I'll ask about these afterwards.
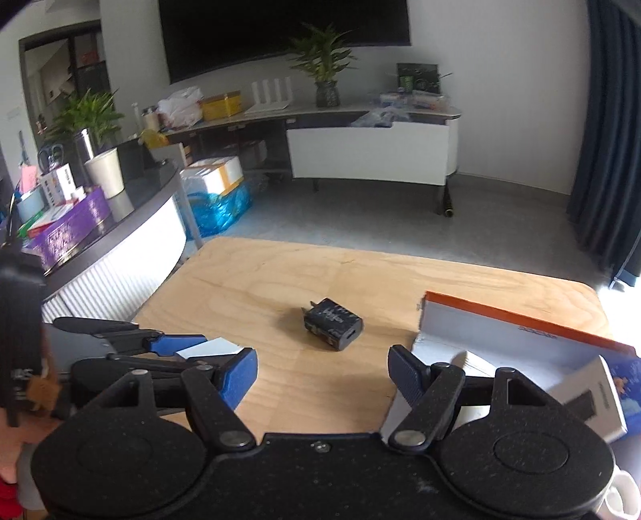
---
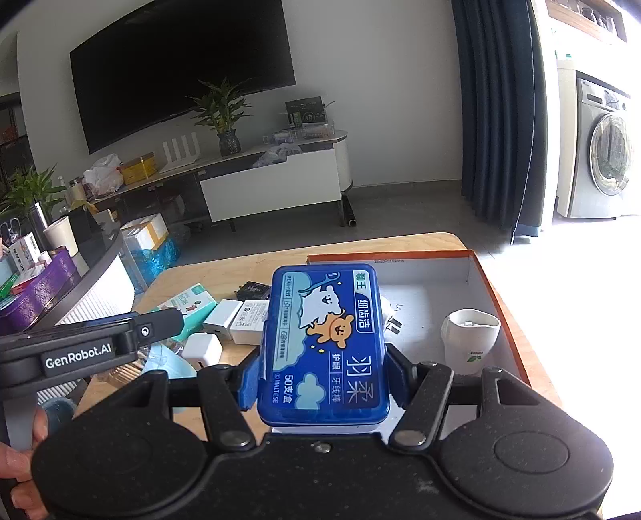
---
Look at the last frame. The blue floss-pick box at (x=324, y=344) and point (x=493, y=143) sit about 53.8 inches from each other.
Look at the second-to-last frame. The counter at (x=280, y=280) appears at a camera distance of 13.7 inches.
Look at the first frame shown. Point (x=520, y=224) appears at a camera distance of 42.7 inches.
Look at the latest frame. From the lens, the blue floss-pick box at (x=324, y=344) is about 4.7 inches away.
